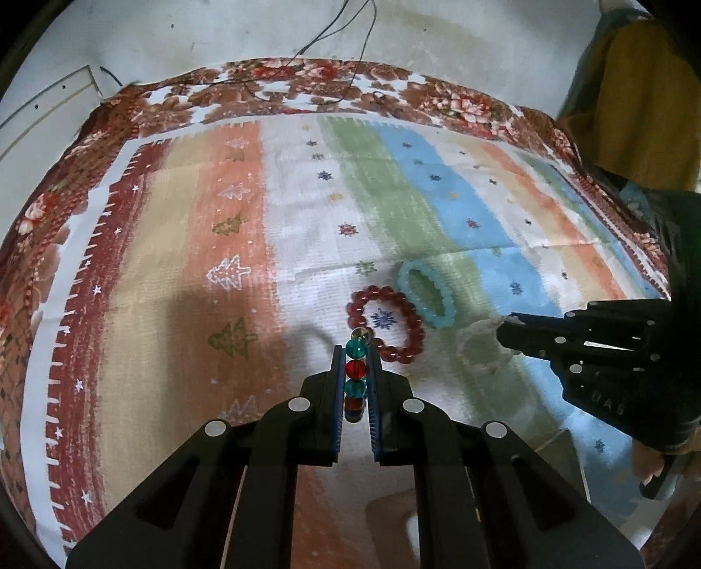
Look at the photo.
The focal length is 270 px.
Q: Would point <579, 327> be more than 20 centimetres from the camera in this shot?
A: No
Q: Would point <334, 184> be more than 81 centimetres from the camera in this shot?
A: No
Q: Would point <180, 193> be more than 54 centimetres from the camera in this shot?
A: No
